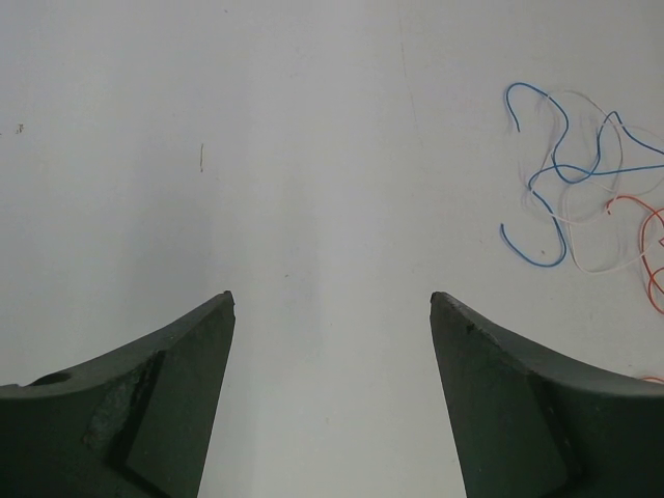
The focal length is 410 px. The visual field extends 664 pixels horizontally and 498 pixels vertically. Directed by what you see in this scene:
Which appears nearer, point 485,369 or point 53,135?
point 485,369

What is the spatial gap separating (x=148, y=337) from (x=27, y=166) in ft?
0.971

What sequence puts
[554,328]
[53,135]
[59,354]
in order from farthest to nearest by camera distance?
[554,328], [53,135], [59,354]

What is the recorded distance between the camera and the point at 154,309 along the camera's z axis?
31.5 centimetres

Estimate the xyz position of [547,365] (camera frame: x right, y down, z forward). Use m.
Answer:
(0.042, 0.023, 0.081)

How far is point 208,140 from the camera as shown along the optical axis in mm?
346

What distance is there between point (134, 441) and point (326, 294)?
273 mm

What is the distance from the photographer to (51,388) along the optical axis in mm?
67

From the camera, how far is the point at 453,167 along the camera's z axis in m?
0.397

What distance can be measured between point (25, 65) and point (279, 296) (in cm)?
27.5

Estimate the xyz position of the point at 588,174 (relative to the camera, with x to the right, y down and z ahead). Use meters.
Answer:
(0.272, -0.083, 0.431)

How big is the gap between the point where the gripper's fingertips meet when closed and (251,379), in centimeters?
20.4

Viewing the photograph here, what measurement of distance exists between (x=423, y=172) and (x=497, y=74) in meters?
0.148

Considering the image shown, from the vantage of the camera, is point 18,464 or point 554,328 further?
point 554,328

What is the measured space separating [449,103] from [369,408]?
0.993 feet

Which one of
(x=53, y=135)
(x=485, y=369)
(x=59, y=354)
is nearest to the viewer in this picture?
(x=485, y=369)

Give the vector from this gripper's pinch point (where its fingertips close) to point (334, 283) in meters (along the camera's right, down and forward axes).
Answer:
(0.001, 0.009, 0.202)

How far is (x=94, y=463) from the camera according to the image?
2.57 inches

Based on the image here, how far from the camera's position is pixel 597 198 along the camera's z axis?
1.411 feet

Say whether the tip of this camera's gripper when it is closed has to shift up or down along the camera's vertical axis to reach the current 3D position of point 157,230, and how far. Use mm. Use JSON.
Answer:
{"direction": "up", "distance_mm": 35}

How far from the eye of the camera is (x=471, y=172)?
1.314 feet

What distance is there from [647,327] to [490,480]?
0.435m

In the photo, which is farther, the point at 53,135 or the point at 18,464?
the point at 53,135

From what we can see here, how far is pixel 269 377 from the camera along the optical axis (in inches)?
12.87

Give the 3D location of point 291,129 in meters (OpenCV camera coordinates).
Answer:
(-0.040, -0.111, 0.365)

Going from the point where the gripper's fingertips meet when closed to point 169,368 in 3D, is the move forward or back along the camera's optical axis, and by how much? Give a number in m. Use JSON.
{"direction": "back", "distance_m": 0.056}

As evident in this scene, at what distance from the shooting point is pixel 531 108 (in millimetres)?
430
